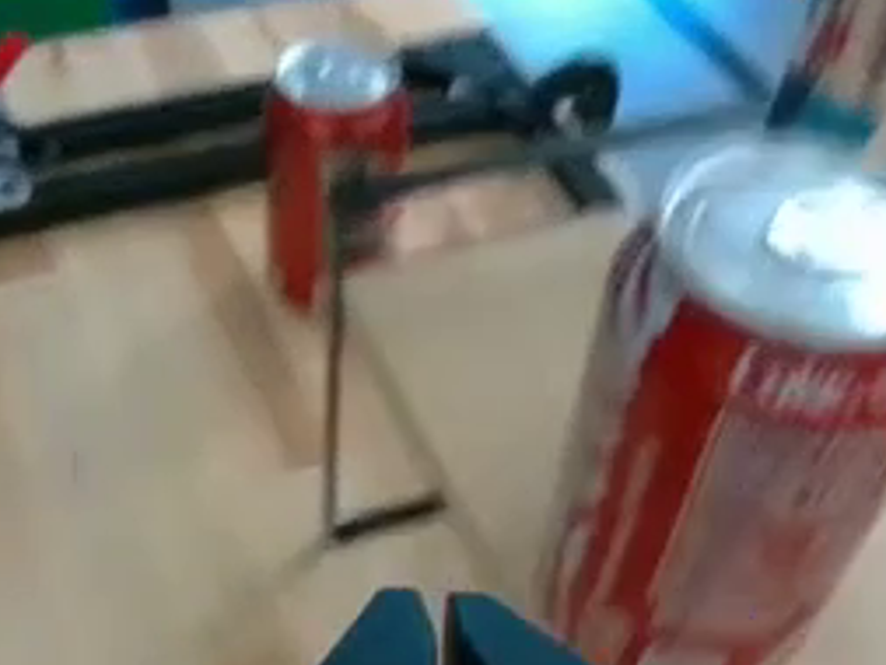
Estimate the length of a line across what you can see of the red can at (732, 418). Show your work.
Physical span: about 6.1 cm
Edges: (596, 337), (882, 507)
Span in the image = sqrt((882 - 596)^2 + (507 - 337)^2) = 333 px
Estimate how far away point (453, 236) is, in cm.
61.8
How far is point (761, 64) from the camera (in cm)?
229.0
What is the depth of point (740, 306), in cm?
19.0
